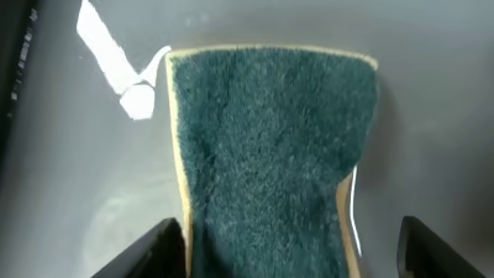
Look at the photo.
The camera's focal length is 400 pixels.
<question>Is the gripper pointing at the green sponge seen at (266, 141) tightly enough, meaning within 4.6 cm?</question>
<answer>Yes.</answer>
